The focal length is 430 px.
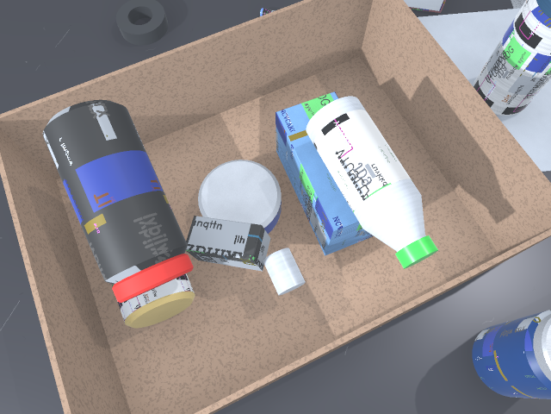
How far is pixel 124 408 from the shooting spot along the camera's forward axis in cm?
38.5

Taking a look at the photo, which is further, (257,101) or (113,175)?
(257,101)

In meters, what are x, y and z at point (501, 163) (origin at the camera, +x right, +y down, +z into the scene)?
(0.202, -0.039, 0.386)

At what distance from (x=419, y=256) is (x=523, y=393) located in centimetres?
15.0

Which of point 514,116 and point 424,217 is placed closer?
point 424,217

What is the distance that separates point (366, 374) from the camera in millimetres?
409

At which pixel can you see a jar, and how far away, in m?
(117, 197), 0.316 m

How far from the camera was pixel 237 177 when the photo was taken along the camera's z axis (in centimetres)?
44.5

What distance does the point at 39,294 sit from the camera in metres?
0.320

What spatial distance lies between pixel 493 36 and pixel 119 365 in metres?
0.587

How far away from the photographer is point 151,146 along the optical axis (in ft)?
1.643

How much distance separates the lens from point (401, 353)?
416 mm

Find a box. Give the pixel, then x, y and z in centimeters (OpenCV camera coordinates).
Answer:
(228, 242), at (-4.1, 3.1, 38.0)

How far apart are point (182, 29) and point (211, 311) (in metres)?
0.372

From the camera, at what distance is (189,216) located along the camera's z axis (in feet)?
1.533

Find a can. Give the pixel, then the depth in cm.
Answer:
(241, 194), 43.8 cm

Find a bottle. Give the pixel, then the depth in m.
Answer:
(371, 178), 0.337 m

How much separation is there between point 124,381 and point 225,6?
0.478 metres

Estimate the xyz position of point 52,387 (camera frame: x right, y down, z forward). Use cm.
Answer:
(-21.1, 17.0, 40.8)

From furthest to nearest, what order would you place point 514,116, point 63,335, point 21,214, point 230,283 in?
point 514,116, point 230,283, point 21,214, point 63,335

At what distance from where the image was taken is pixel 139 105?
0.443 metres
